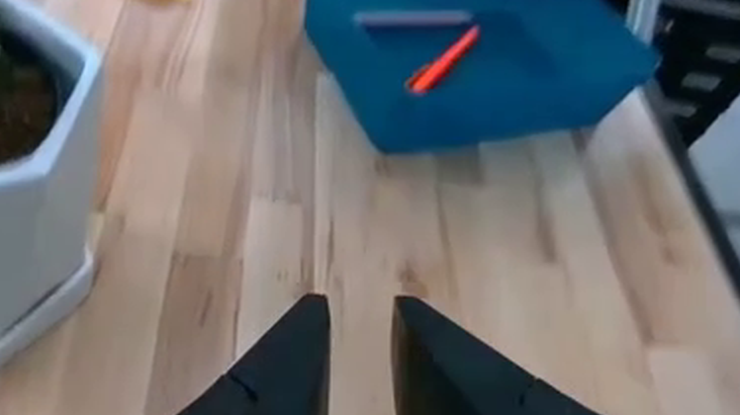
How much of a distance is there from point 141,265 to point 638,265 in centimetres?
35.1

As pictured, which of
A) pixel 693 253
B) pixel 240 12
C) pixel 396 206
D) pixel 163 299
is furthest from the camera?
pixel 240 12

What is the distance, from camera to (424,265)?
1.415 feet

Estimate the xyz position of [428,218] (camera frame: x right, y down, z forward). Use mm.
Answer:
(40, 8, 460)

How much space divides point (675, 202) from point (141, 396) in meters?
0.443

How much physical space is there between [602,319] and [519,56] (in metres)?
0.282

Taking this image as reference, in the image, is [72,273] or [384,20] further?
[384,20]

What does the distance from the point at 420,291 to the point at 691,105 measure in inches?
23.40

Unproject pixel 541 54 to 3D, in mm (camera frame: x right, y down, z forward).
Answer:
(163, -147, 635)

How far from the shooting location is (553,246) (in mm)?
477

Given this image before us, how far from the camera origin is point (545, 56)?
63.5 centimetres

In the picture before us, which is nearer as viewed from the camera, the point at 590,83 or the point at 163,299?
the point at 163,299

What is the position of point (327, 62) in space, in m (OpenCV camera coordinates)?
(-0.036, -0.119, 0.529)

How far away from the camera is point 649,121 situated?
61.4 centimetres

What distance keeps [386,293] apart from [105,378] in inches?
6.88

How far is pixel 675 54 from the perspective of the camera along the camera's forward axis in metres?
0.784

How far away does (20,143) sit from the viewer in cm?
25.4

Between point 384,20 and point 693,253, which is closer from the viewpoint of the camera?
point 693,253

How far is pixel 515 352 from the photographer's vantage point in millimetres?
408

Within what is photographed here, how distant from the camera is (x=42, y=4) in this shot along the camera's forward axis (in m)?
0.486

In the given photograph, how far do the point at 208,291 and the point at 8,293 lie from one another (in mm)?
117

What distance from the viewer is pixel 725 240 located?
20.99 inches

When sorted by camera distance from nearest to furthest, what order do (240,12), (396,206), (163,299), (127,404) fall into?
(127,404)
(163,299)
(396,206)
(240,12)
